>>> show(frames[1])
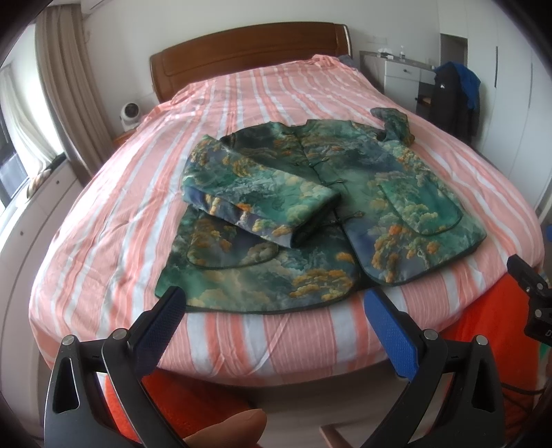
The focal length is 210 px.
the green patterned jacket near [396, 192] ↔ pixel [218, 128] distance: 74.4 centimeters.
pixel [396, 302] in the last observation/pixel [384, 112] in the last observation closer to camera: Pixel [396, 302] in the last observation.
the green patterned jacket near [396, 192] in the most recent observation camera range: 34.9 centimeters.
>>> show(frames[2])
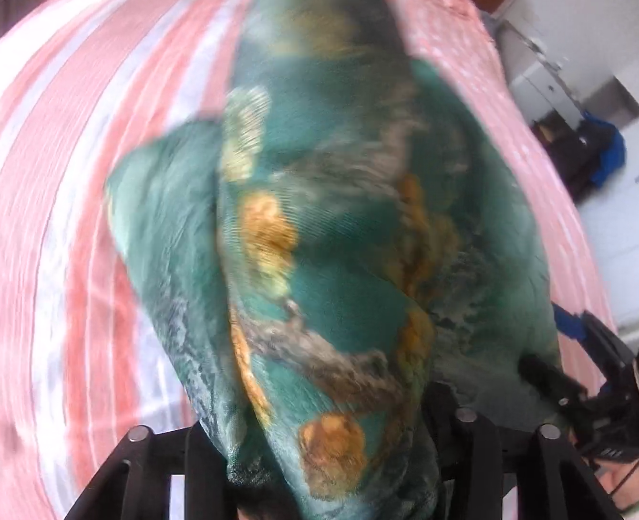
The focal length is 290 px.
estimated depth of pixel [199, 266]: 8.1 centimeters.
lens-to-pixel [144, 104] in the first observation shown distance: 167.2 centimeters.
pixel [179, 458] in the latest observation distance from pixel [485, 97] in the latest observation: 102.3 centimeters.
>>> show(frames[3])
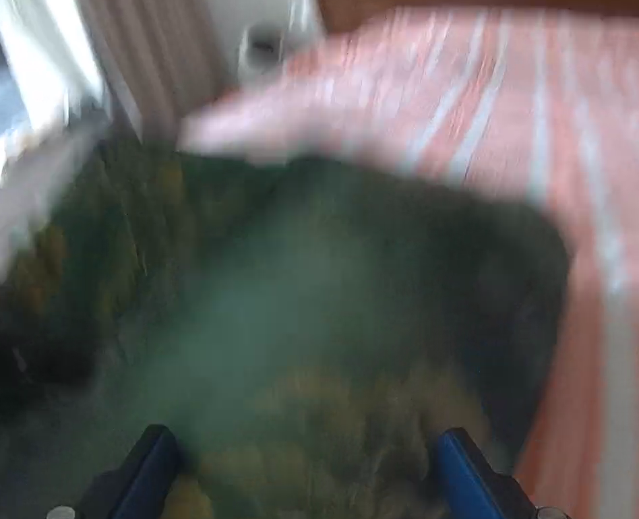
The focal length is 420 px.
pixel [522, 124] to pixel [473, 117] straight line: 9.7 centimeters.
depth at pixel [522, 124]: 66.0 centimeters.
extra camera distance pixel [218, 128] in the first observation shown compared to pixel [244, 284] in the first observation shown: 53.5 centimeters.
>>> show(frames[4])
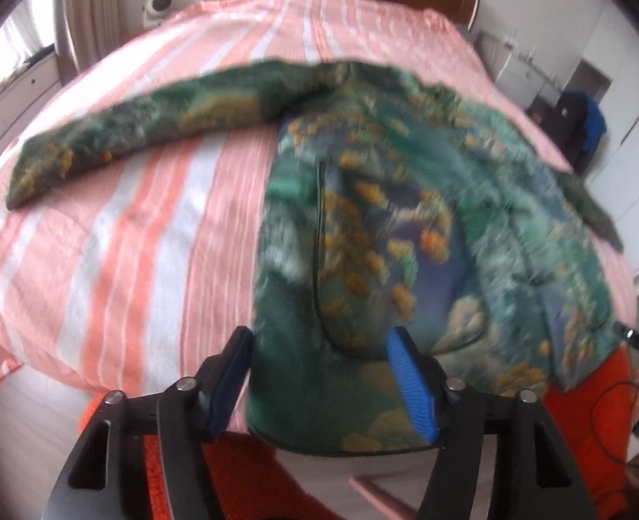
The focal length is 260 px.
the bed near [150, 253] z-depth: 16.7 centimeters.
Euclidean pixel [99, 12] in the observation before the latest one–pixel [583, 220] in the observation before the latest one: 215.4 centimeters.
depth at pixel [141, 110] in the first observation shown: 170.5 centimeters.
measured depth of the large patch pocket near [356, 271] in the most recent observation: 16.5 centimeters.
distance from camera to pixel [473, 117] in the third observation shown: 70.7 centimeters.
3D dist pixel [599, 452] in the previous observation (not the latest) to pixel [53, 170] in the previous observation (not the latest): 203.5 centimeters.
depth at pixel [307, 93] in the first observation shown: 112.6 centimeters.
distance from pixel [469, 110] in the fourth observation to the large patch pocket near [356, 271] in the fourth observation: 52.0 centimeters.
